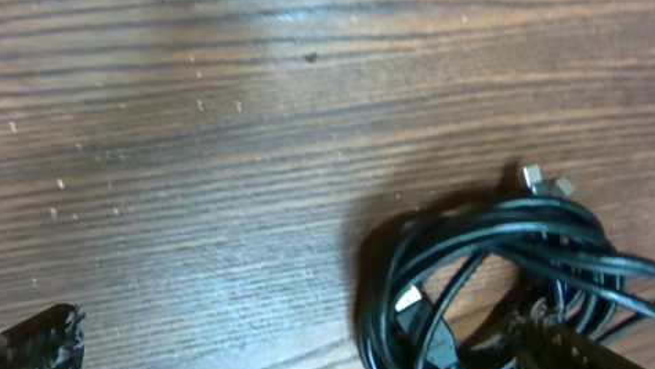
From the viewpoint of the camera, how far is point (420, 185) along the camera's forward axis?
6.98 inches

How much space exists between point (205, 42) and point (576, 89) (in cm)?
14.3

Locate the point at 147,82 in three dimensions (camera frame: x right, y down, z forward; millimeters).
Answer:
(-59, -33, 142)

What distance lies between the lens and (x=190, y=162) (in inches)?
6.05

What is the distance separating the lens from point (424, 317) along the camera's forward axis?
0.18m

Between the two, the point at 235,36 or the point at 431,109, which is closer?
the point at 235,36

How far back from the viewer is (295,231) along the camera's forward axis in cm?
17.1

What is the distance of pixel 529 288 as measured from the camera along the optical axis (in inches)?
8.02

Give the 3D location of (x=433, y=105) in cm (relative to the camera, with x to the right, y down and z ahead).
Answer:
(3.9, -2.9, 16.8)

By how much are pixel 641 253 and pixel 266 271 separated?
17.5 centimetres

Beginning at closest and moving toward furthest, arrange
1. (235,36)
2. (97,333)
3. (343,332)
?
1. (235,36)
2. (97,333)
3. (343,332)

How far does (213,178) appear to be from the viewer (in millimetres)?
157

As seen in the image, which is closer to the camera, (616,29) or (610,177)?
(616,29)

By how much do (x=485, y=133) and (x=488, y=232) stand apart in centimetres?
4.3

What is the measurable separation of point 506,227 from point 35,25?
0.16 metres

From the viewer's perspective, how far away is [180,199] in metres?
0.16

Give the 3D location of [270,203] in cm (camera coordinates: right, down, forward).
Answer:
(-2.1, 0.7, 16.5)

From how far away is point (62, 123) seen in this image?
0.461 feet

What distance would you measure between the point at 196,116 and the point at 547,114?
13.4 centimetres

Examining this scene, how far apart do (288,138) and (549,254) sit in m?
0.10

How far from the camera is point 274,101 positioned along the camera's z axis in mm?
154

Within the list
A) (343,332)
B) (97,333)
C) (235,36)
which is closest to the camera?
(235,36)

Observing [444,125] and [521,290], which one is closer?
[444,125]
